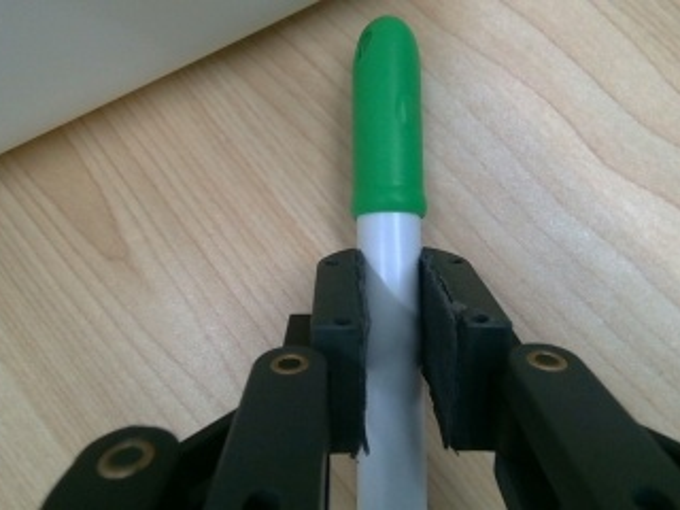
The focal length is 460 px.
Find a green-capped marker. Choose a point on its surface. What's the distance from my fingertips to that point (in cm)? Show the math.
Where the fingertips would meet: at (386, 282), depth ≈ 11.2 cm
Green-capped marker: at (385, 62), depth ≈ 8.7 cm
Ahead = object depth − fingertip depth = 8.7 − 11.2 = -2.5 cm
Right of the fingertips ≈ -0.2 cm
Down from the fingertips ≈ -4.3 cm
Straight-line distance = √(ahead² + right² + down²) = √((-2.5)² + (-0.2)² + (-4.3)²) = 5.0 cm
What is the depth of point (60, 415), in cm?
10.9
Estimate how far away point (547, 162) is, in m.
0.114
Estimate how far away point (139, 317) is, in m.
0.111
